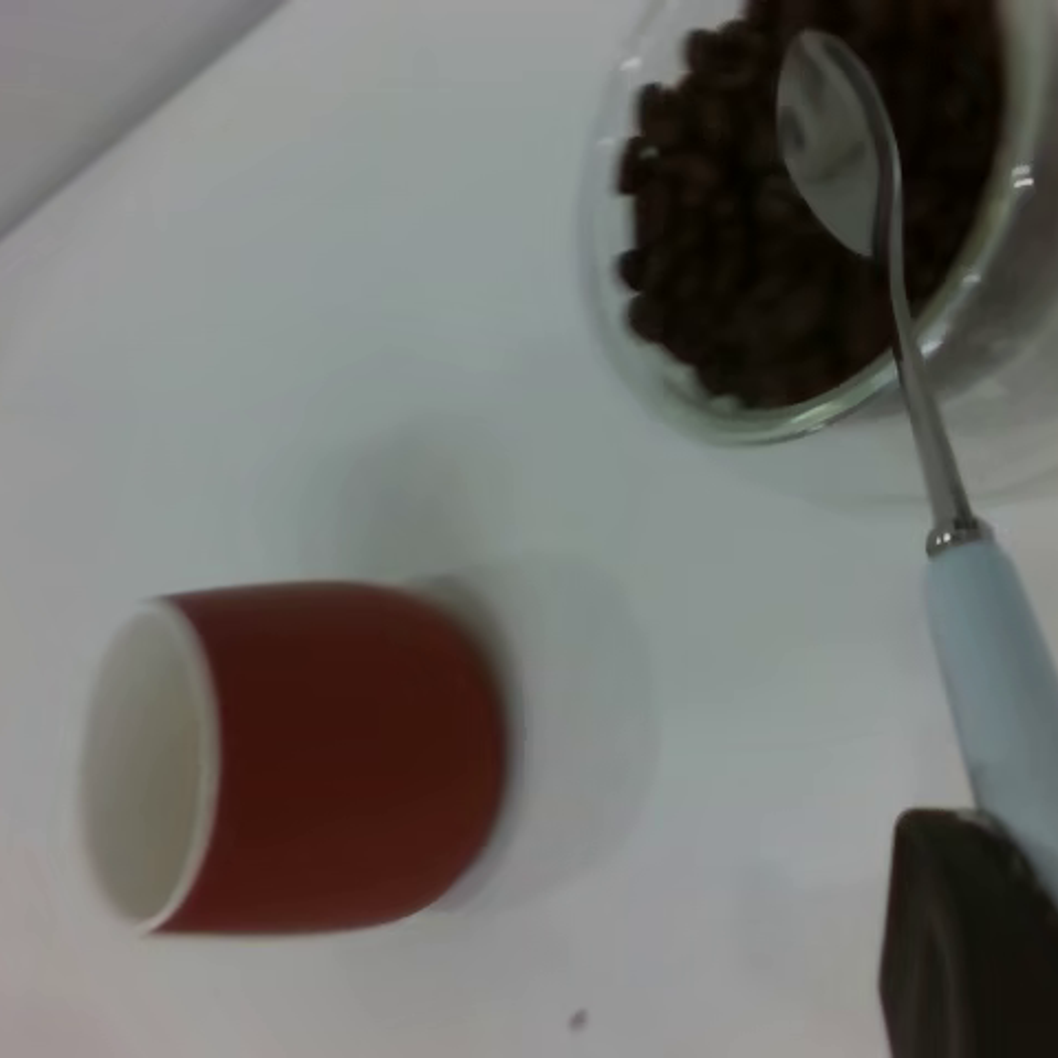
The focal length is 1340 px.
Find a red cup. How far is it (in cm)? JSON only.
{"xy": [294, 754], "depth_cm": 31.4}
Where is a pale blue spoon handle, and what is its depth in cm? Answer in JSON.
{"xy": [1034, 776], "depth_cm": 11.7}
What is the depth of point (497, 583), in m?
0.370
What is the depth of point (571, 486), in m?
0.351
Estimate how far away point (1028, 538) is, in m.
0.255
